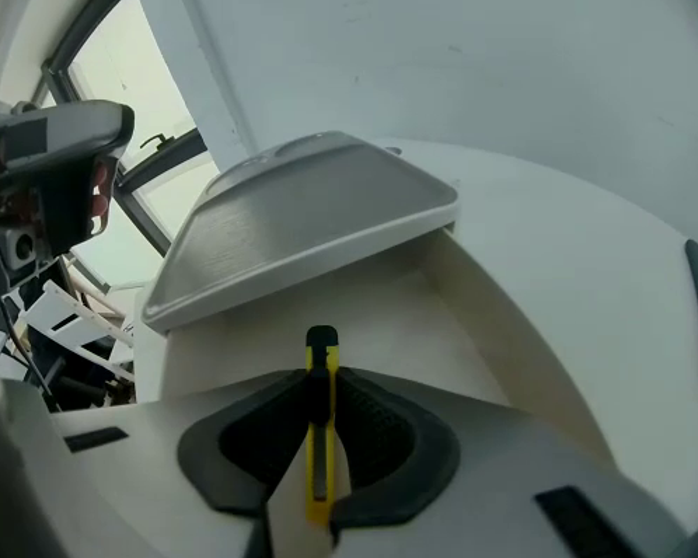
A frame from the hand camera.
Is it the case that the spot at (153, 264) is closer to the camera than the grey lid located at (299, 212)? Write 1 for yes and 0 for no.
0
Is it the case that the utility knife located at (320, 428) is closer to the camera than the spot at (226, 230)? Write 1 for yes and 0 for no.
1
Is it the case that the spot at (307, 171) is closer to the camera than the spot at (320, 195)? Write 1 for yes and 0 for no.
0
Is it the case that the spot at (404, 208) is closer to the camera than the spot at (383, 421)? Write 1 for yes and 0 for no.
0
How far back from the lens is the spot at (234, 189)?
Roughly 184 mm.
Say how far the utility knife located at (320, 428) is from the grey lid located at (299, 212).
Roughly 130 mm.
